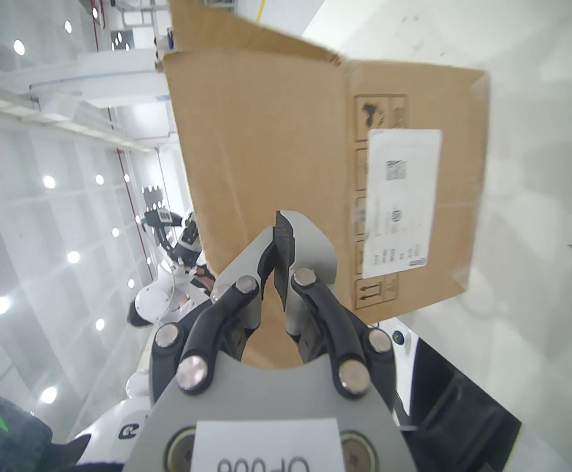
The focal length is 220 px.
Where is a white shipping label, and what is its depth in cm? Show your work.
Pixel: (402, 201)
Edges: (399, 271), (405, 128)
Size in pixels = sqrt((405 - 399)**2 + (271 - 128)**2) = 143 px
Actual size ~ 13.0 cm
Distance from the camera = focal length * actual size / size in pixels = 220 * 13.0 / 143 = 20.0 cm
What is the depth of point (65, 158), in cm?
421.3
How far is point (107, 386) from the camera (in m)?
4.425
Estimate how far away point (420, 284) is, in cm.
21.9
